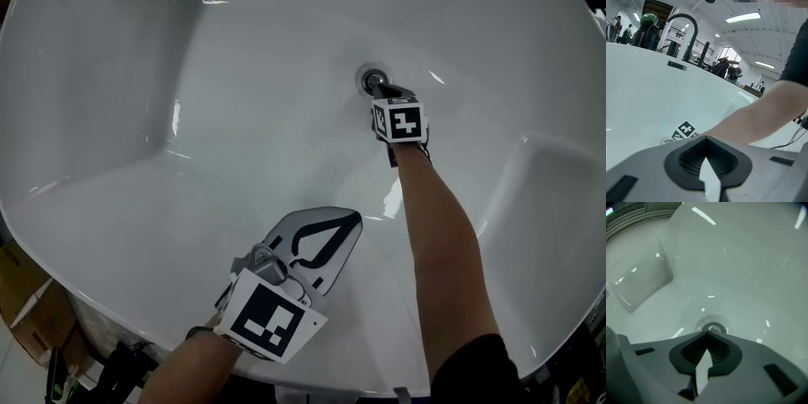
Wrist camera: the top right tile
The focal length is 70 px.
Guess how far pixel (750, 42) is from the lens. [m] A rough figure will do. 2.50 m
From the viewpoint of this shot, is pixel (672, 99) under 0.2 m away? no
